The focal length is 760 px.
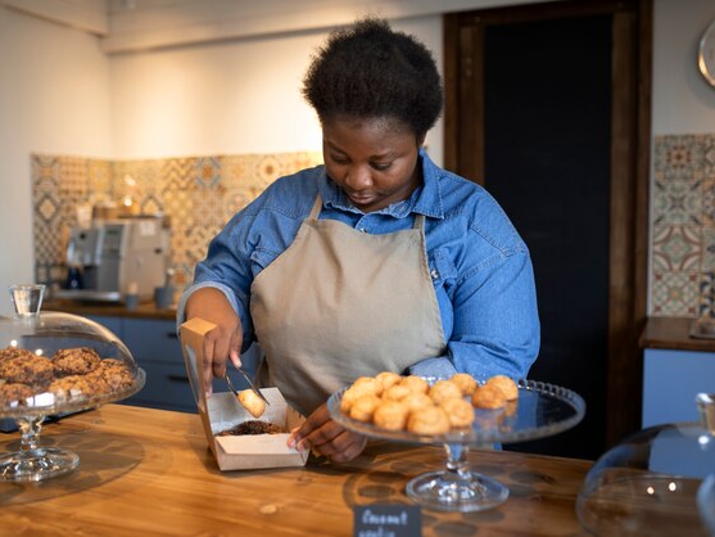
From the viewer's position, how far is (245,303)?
1.68m

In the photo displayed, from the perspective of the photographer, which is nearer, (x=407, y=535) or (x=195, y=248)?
(x=407, y=535)

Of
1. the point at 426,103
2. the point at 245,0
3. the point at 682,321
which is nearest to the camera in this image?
the point at 426,103

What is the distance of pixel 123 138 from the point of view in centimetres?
432

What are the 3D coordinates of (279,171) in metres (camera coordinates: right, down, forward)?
(-0.41, -0.50, 3.94)

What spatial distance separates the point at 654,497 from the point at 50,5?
12.3 feet

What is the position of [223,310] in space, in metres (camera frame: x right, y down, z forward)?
(-0.27, 0.08, 1.53)

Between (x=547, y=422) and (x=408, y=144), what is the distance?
66 cm

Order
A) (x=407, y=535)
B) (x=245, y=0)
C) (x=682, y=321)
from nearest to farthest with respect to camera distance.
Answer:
(x=407, y=535)
(x=682, y=321)
(x=245, y=0)

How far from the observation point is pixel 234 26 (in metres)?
3.90

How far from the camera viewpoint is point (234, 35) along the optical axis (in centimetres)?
391

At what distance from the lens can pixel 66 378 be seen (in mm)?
1255

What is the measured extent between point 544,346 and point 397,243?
2.07 metres

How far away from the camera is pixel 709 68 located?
3094 millimetres

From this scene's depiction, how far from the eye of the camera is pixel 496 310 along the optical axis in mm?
1467

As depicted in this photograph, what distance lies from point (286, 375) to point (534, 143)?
218 centimetres

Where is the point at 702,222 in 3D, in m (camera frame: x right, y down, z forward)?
(1.44, -0.19, 3.17)

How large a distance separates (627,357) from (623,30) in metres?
1.39

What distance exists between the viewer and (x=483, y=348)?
1.43 meters

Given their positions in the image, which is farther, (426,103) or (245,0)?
(245,0)

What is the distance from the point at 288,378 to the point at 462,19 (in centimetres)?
242

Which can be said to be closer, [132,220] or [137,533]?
[137,533]

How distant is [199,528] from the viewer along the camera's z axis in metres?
1.05
